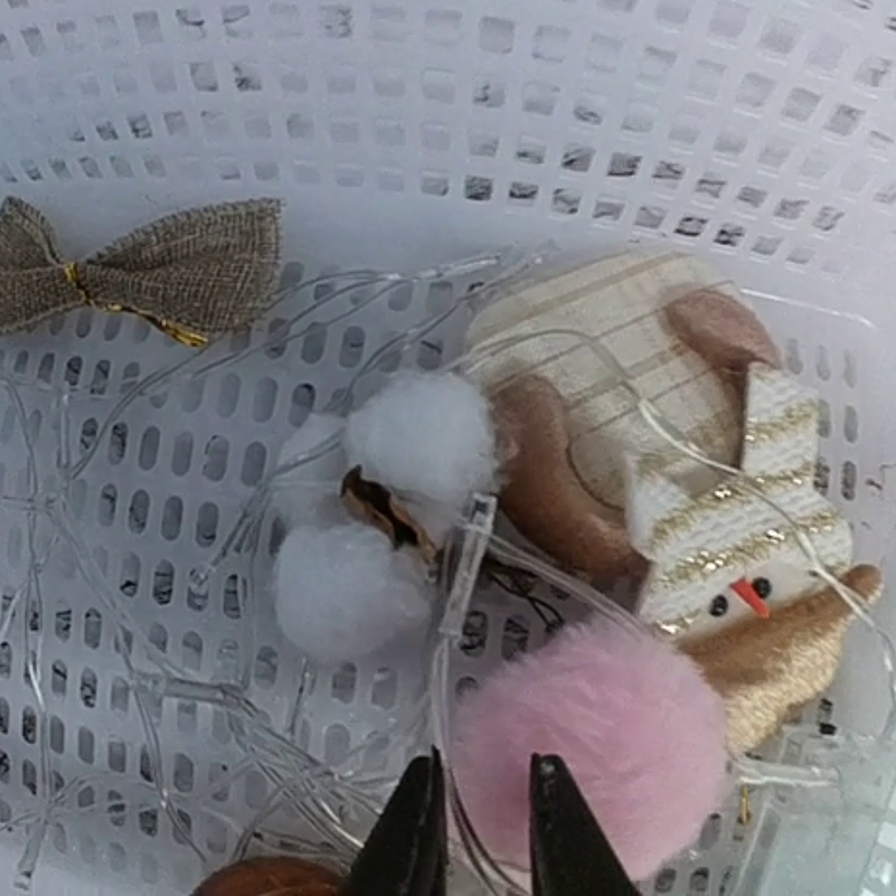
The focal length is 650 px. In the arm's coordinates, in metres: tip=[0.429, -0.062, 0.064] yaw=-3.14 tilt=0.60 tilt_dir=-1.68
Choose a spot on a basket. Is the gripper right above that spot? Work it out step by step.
Basket: pixel (852, 139)
Where the gripper would land: (484, 762)
Offset right in the picture ≈ 0.081 m
Offset up in the picture ≈ 0.121 m
Picture right, in the arm's axes = (cos(yaw), sin(yaw)) = (cos(-3.14), sin(-3.14)) = (-1.000, -0.002)
Picture up, in the arm's axes = (-sin(yaw), cos(yaw)) = (0.002, -1.000)
Move = offset right × picture right + offset up × picture up = 0.081 × (-1.000, -0.002) + 0.121 × (0.002, -1.000) = (-0.081, -0.121) m
Goal = tip + move = (0.429, -0.062) + (-0.081, -0.121) = (0.348, -0.183) m
Distance to move = √((-0.081)² + (-0.121)²) = 0.146 m
Lined up (within 0.02 m)? 0.146 ≥ 0.02, so no
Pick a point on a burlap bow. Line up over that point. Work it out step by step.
Burlap bow: pixel (193, 270)
Where the gripper would land: (484, 762)
Offset right in the picture ≈ -0.066 m
Offset up in the picture ≈ 0.102 m
Picture right, in the arm's axes = (cos(yaw), sin(yaw)) = (cos(-3.14), sin(-3.14)) = (-1.000, -0.002)
Picture up, in the arm's axes = (-sin(yaw), cos(yaw)) = (0.002, -1.000)
Move = offset right × picture right + offset up × picture up = -0.066 × (-1.000, -0.002) + 0.102 × (0.002, -1.000) = (0.066, -0.102) m
Goal = tip + move = (0.429, -0.062) + (0.066, -0.102) = (0.495, -0.164) m
Distance to move = √(0.066² + (-0.102)²) = 0.121 m
Lined up before moving (within 0.02 m)? 0.121 ≥ 0.02, so no
